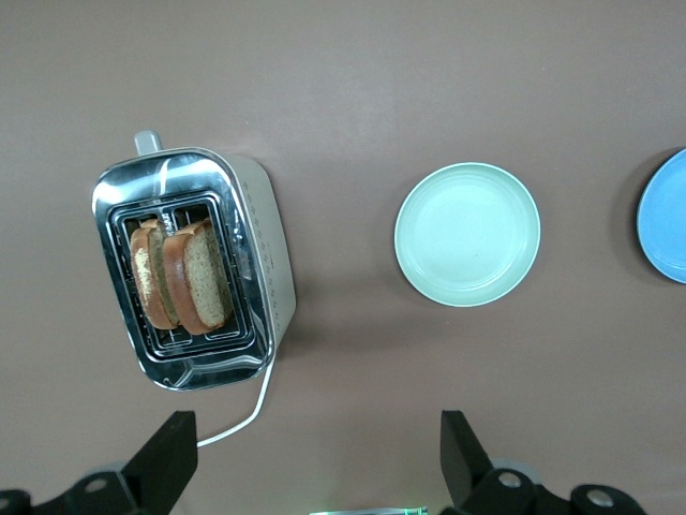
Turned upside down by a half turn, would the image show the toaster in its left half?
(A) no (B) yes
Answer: A
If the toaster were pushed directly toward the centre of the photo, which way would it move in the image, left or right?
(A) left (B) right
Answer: B
